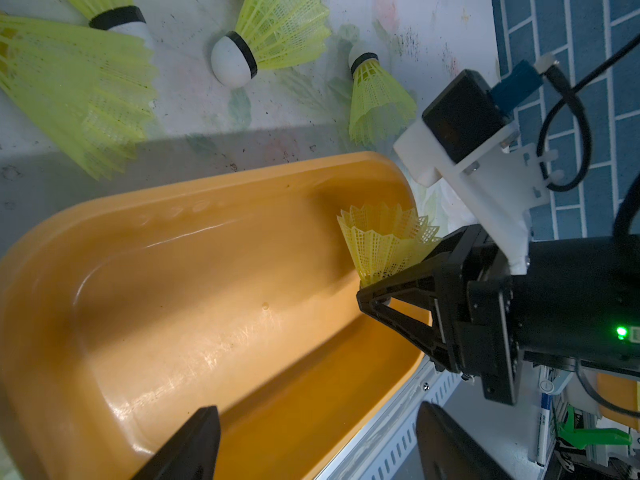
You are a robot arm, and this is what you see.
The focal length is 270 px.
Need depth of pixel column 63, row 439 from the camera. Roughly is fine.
It's about 10 centimeters away.
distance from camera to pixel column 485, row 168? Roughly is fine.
Roughly 13 centimeters.
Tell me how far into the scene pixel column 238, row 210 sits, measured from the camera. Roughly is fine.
Roughly 19 centimeters.
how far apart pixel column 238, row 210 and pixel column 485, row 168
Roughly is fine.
My estimate is 15 centimeters.
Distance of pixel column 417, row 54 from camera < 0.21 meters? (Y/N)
N
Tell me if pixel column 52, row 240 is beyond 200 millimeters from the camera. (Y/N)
N
